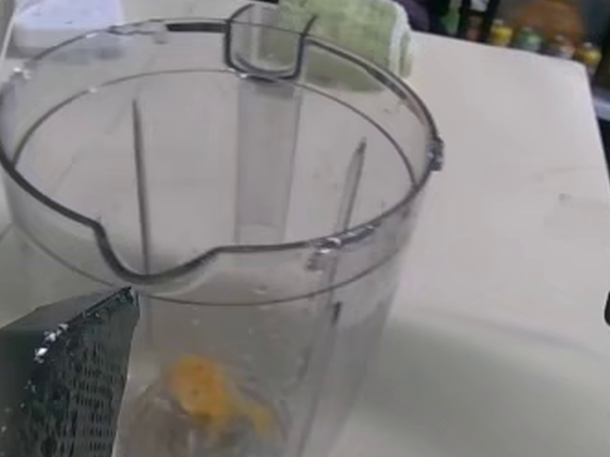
How far is the point at x=321, y=76 from where the picture was taken? In cm, please. 26 centimeters.
The point at x=4, y=367 is it farther from camera than the point at x=305, y=155? Return a boolean. False
Need depth of the point at x=142, y=48 from the camera. In cm, please. 25 centimeters.
Of the two, the point at x=153, y=35 and the point at x=568, y=65, which is closest to the camera? The point at x=153, y=35.
What distance separates the point at x=80, y=61 from the camera? In cm, please. 23 centimeters.
Please give distance of the point at x=568, y=65 from the point at x=142, y=48. In cm, please. 59 centimeters.
